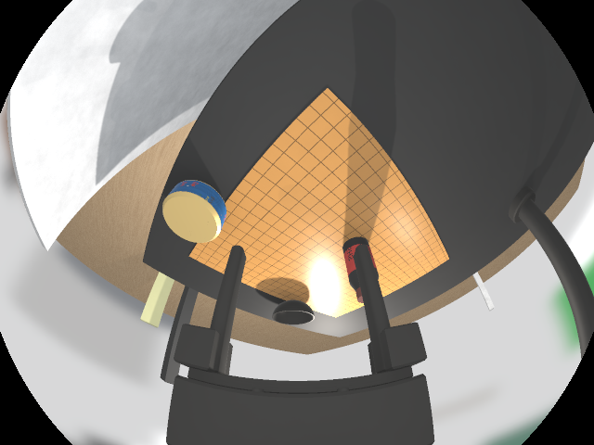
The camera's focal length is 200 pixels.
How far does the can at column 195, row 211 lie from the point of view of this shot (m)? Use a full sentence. The camera sees the can at column 195, row 211 at a depth of 0.210 m.
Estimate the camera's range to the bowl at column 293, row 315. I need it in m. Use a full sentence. The photo places the bowl at column 293, row 315 at a depth of 0.453 m.
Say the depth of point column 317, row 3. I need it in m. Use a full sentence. The distance between the lens and point column 317, row 3 is 0.096 m.
